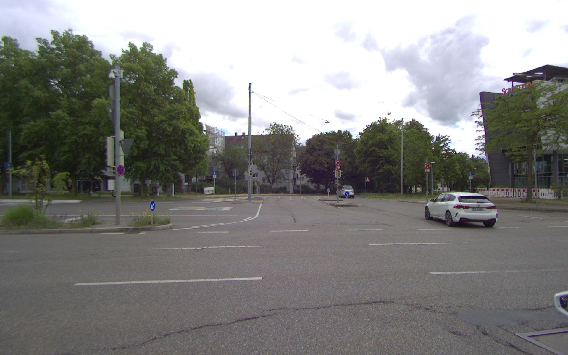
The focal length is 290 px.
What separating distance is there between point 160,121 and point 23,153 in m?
13.0

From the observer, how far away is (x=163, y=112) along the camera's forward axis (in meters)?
26.4

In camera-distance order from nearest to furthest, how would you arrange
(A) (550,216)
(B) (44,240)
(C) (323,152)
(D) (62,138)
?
(B) (44,240)
(A) (550,216)
(D) (62,138)
(C) (323,152)

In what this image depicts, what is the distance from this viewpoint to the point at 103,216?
14623mm

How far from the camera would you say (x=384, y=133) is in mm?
45119

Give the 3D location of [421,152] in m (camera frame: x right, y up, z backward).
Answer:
(16.95, 3.28, -36.49)

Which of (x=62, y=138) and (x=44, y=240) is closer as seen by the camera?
(x=44, y=240)

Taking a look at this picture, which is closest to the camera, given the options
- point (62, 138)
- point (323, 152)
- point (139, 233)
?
point (139, 233)

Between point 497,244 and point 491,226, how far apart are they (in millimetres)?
4603

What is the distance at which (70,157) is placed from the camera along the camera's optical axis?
27013 millimetres

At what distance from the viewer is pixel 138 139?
25.6m

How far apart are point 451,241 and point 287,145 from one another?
56932 mm

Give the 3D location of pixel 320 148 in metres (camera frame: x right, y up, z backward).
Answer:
(6.58, 5.82, -56.39)

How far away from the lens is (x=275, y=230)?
10.8 m

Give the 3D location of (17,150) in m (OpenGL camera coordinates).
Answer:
(-26.89, 2.80, -29.09)

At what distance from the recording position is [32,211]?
11265 millimetres

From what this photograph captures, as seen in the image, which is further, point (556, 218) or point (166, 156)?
point (166, 156)

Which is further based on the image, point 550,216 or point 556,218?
point 550,216

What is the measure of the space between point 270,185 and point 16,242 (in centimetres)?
4901

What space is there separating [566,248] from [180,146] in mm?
27451

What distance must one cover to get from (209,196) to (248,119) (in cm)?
871

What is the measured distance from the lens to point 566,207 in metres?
20.0

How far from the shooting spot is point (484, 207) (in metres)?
11.7
